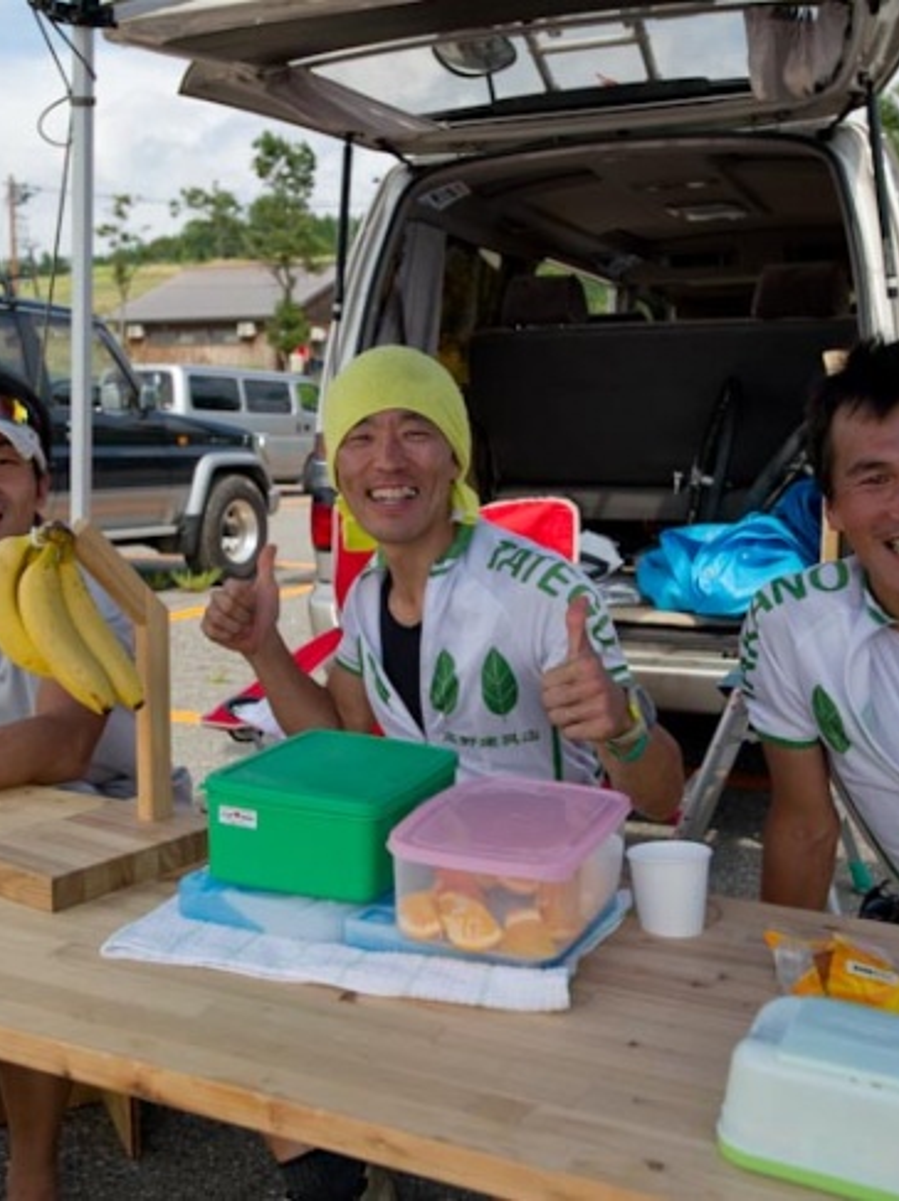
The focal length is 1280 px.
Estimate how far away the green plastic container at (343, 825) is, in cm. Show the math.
Endpoints: (202, 783), (455, 781)
Physical size ≈ 32.3 cm
Apparent size = √((455 - 202)² + (783 - 781)²) = 253 px
Distance = focal length · physical size / apparent size = 1280 · 32.3 / 253 = 163.4 cm
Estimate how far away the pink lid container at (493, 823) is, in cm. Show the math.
Endpoints: (412, 811), (619, 834)
Physical size ≈ 25.4 cm
Apparent size = √((619 - 412)² + (834 - 811)²) = 208 px
Distance = focal length · physical size / apparent size = 1280 · 25.4 / 208 = 156.3 cm
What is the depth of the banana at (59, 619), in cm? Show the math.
Endpoints: (39, 539), (98, 713)
Physical size ≈ 27.4 cm
Apparent size = √((98 - 39)² + (713 - 539)²) = 184 px
Distance = focal length · physical size / apparent size = 1280 · 27.4 / 184 = 190.6 cm
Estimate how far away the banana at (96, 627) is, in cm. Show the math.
Endpoints: (65, 558), (135, 709)
Physical size ≈ 25.8 cm
Apparent size = √((135 - 65)² + (709 - 558)²) = 166 px
Distance = focal length · physical size / apparent size = 1280 · 25.8 / 166 = 198.9 cm
